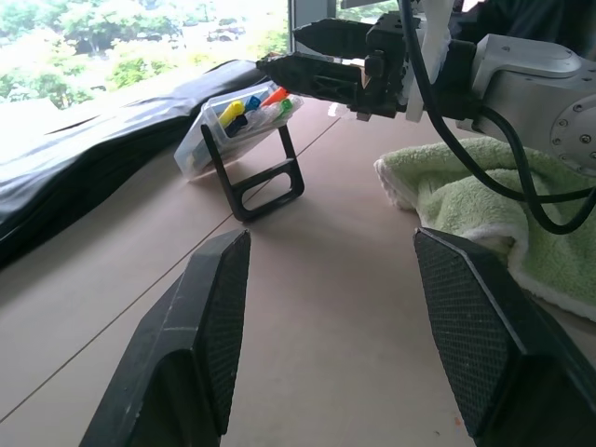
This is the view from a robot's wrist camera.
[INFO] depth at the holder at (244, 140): 29.3 centimetres
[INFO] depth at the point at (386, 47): 20.6 centimetres
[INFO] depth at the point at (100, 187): 35.6 centimetres
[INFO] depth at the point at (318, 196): 36.2 centimetres
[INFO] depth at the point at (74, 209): 33.4 centimetres
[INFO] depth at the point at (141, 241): 31.5 centimetres
